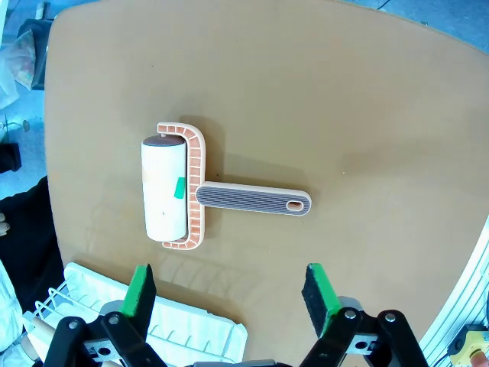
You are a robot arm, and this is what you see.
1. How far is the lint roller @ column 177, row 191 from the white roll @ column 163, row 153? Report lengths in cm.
Just about 4.1 centimeters.
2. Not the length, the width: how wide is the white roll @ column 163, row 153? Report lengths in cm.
It's about 4.3 centimeters across.
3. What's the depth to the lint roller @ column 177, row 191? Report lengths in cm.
I'd estimate 26.3 centimeters.
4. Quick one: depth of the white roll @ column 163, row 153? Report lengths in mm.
Roughly 244 millimeters from the viewpoint.
